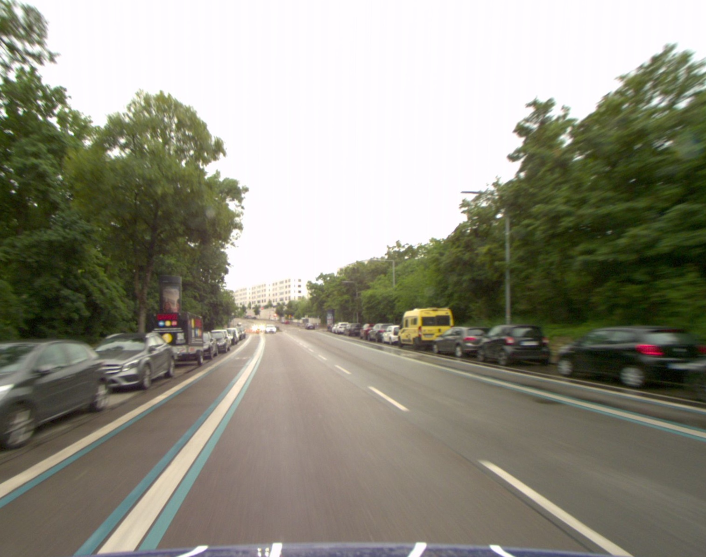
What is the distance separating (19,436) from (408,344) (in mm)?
25158

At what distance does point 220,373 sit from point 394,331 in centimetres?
2016

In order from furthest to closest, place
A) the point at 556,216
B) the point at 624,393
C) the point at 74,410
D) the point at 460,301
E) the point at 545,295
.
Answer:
the point at 460,301 > the point at 545,295 > the point at 556,216 > the point at 624,393 > the point at 74,410

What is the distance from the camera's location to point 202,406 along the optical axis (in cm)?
853

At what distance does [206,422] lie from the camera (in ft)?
22.9

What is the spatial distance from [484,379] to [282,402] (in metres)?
6.25

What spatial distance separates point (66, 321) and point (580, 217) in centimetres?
2471

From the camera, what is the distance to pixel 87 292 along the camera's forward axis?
22.4 m

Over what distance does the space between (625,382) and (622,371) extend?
1.03 metres

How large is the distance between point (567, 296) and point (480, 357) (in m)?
7.90

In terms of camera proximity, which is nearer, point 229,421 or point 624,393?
point 229,421

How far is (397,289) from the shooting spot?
120 ft

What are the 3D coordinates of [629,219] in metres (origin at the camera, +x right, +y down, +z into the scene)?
(9.14, -1.84, 16.83)

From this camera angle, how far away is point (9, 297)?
669 inches

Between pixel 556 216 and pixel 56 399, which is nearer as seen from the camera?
pixel 56 399

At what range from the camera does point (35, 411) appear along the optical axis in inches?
203

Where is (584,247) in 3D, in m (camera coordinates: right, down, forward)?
(7.73, -0.91, 16.59)

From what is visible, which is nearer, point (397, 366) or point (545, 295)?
point (397, 366)

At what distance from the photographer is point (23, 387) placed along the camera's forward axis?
16.7 ft

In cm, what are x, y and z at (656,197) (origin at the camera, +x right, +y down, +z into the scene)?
(972, -251, 1655)

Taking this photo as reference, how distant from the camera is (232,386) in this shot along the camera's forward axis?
37.0 feet

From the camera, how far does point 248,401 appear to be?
29.8ft

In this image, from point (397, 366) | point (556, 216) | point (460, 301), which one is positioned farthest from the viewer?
point (460, 301)
